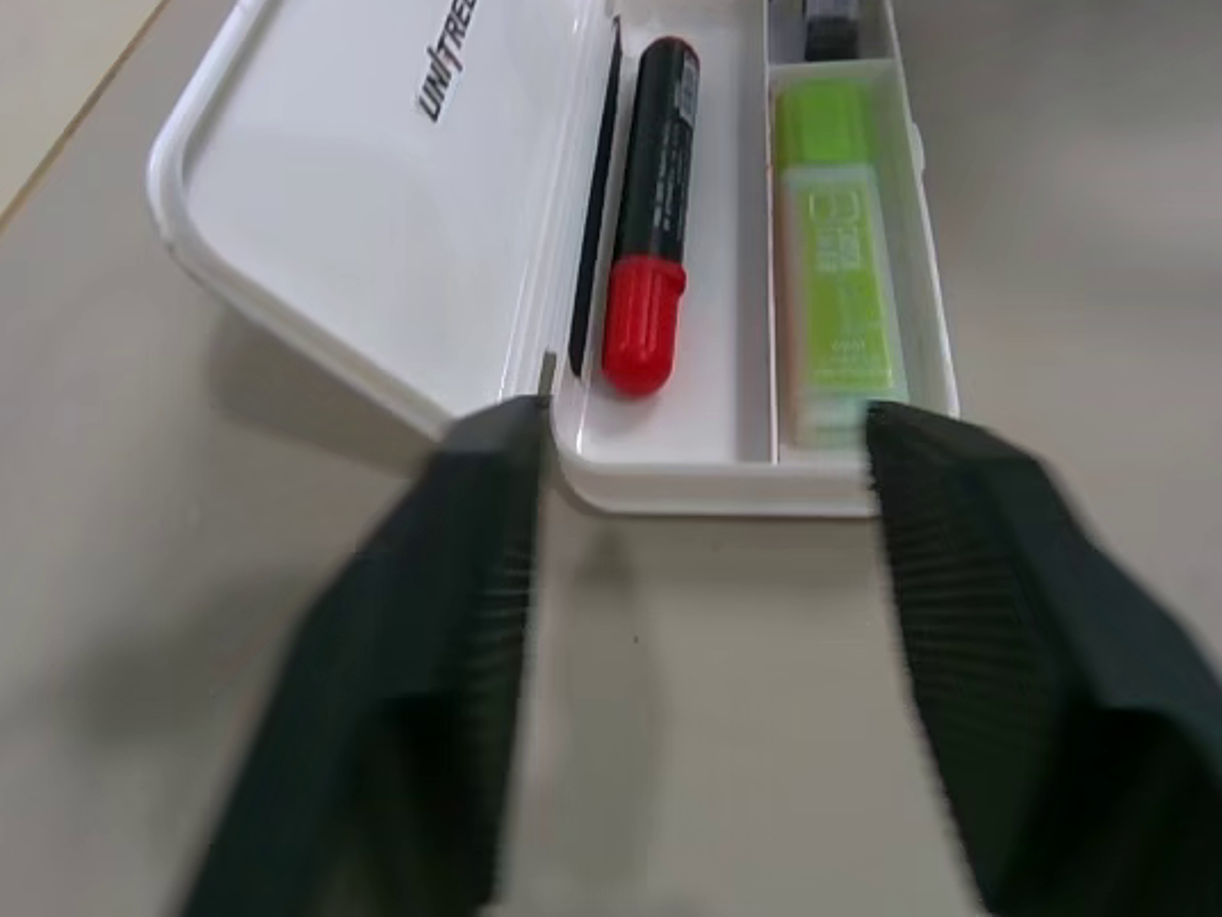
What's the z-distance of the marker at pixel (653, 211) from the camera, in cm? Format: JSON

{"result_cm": 21.5}

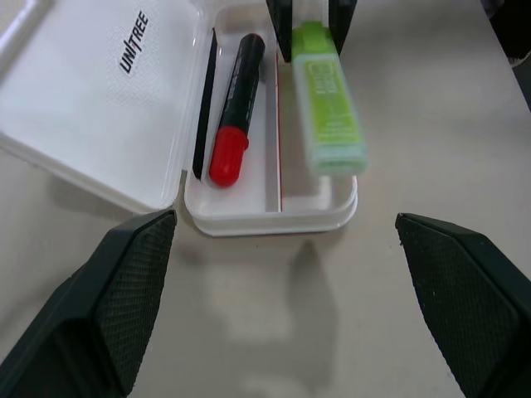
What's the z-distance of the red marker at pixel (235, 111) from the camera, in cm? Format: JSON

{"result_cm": 18.8}

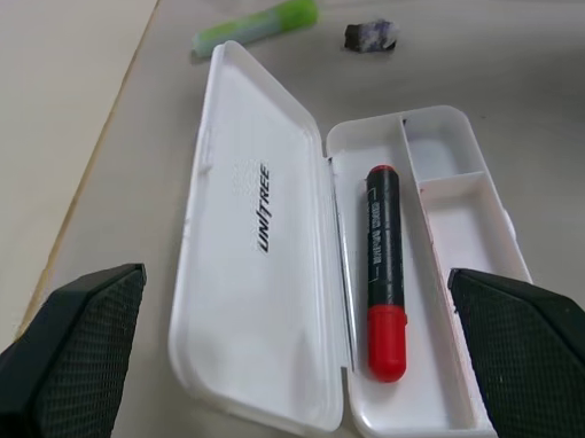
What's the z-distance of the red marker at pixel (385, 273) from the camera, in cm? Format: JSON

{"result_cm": 21.4}

